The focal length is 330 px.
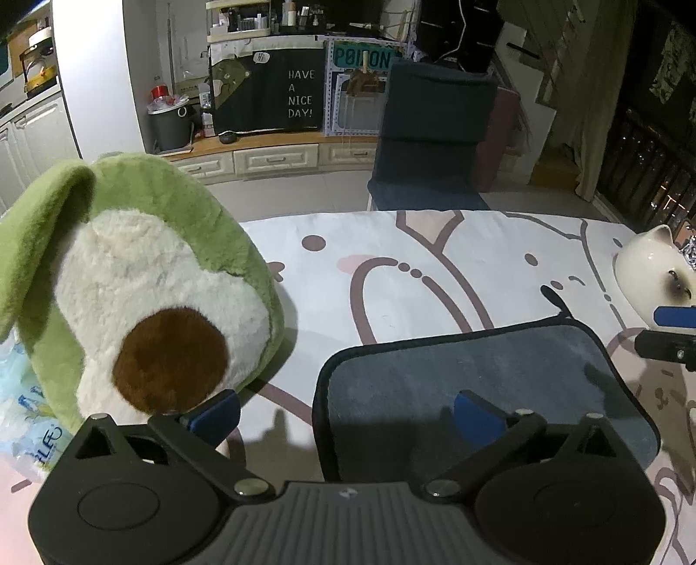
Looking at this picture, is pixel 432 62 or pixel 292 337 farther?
pixel 432 62

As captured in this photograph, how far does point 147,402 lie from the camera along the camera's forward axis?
151mm

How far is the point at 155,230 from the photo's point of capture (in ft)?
0.477

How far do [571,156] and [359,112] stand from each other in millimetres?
2058

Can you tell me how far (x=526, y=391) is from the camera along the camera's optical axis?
0.235 m

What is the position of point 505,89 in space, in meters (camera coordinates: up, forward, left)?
(1.201, 1.249, -0.837)

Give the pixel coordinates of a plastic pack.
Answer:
(22,400)

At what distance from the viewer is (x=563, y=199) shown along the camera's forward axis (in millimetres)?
2094

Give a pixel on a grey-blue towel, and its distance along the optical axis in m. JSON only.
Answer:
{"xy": [479, 374], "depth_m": 0.243}

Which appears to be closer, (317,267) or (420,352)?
(420,352)

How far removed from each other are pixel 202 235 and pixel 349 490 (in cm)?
15.7

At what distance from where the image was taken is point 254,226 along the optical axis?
0.336 meters

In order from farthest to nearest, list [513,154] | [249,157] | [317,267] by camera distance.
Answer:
[513,154] > [249,157] > [317,267]

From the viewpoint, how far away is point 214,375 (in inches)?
6.98

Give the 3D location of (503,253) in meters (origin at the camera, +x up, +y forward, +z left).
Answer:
(0.075, 0.348, -0.186)

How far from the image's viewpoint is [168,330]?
15.4 centimetres

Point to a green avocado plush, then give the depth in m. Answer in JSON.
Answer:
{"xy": [144, 296], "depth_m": 0.143}

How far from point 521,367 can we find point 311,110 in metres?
1.789

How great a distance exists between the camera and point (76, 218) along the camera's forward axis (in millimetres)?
116

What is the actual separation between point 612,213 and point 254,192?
109.54 inches
